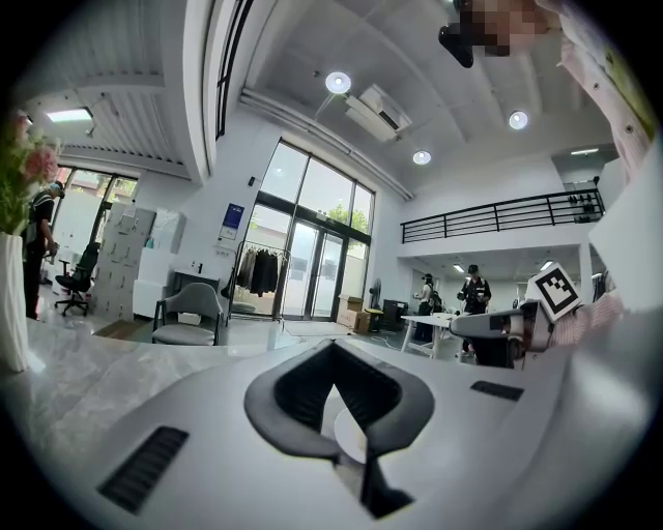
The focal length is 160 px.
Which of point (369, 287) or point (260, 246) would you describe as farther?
point (369, 287)

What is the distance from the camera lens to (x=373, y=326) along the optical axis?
11.824 feet

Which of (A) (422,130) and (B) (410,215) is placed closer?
(A) (422,130)

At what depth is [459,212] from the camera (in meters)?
3.69

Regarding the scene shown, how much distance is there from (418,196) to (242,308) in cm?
635.7

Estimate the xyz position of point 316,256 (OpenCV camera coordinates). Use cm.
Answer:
(-35.8, -22.0, 388.7)

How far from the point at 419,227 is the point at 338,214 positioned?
9.063 feet

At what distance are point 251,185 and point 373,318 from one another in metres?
4.04

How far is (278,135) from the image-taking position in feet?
10.23

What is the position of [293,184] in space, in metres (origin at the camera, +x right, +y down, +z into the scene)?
(-0.927, -2.011, 3.616)

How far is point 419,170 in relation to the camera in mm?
4906

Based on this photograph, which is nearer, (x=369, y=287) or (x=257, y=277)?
(x=257, y=277)

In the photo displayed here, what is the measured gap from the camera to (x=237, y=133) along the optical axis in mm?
2582

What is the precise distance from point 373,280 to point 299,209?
2.75 meters

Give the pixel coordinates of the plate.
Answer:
(350, 438)

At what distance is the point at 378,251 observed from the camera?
4.56m

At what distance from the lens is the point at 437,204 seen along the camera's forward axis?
4343 millimetres

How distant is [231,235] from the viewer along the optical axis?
2.60 m
